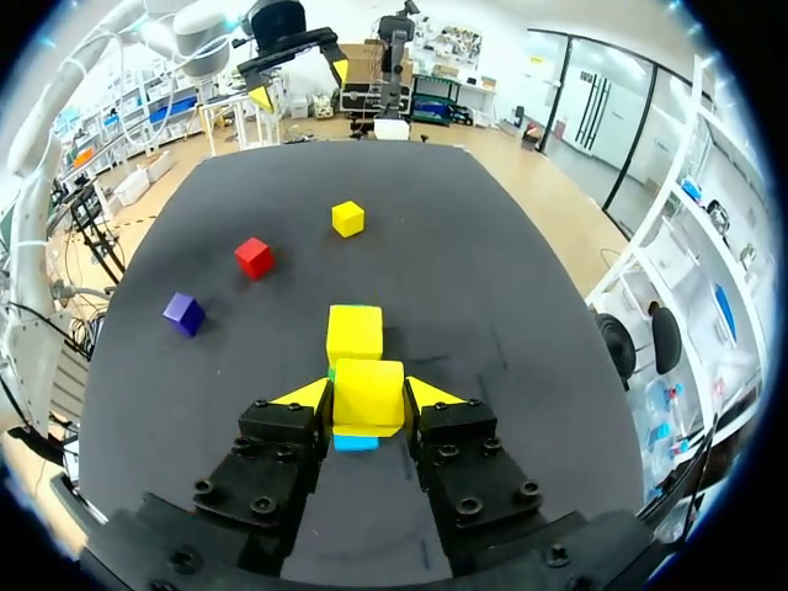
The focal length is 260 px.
> If the yellow cube near x=346, y=214 gets picked up only if it is not farther from the camera than the purple cube near x=185, y=313, does the yellow cube near x=346, y=214 get picked up?
Options: no | yes
no
> If paper is unrolled rightward across the image from beyond both, which of the yellow cube near x=346, y=214 or the purple cube near x=185, y=313 vanishes under it first?
Options: the purple cube | the yellow cube
the purple cube
> Which of the purple cube near x=185, y=313 or the yellow cube near x=346, y=214 does not have the other one to its right, from the camera's view?
Options: the purple cube | the yellow cube
the yellow cube
> Suppose the image is rotated 180 degrees. Which of the purple cube near x=185, y=313 or the yellow cube near x=346, y=214 would end up nearer the top edge?
Options: the purple cube | the yellow cube
the purple cube
> Scanning the photo from top to bottom, do you reach the yellow cube near x=346, y=214 before the purple cube near x=185, y=313?
Options: no | yes
yes
